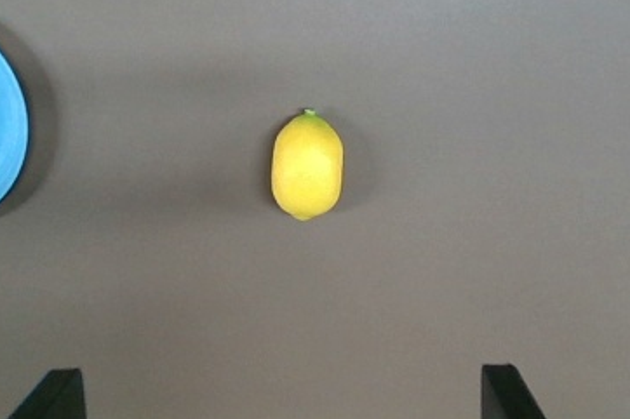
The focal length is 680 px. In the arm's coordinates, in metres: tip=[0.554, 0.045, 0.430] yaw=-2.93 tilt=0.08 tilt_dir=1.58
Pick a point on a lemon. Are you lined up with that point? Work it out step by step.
Lemon: at (308, 159)
Going straight down, the gripper lands at: (320, 101)
Gap right in the picture: about -0.008 m
Gap up in the picture: about -0.037 m
Picture right, in the arm's axes = (cos(yaw), sin(yaw)) = (cos(-2.93), sin(-2.93)) = (-0.978, -0.210)
Picture up, in the arm's axes = (-sin(yaw), cos(yaw)) = (0.210, -0.978)
Move = gap right * picture right + gap up * picture up = -0.008 * (-0.978, -0.210) + (-0.037) * (0.210, -0.978) = (0.000, 0.038) m
Target = tip + move = (0.554, 0.045) + (0.000, 0.038) = (0.554, 0.083) m
Distance to move = sqrt(0.000^2 + 0.038^2) = 0.038 m
Lined up (within 0.02 m)? 0.038 >= 0.02, so no
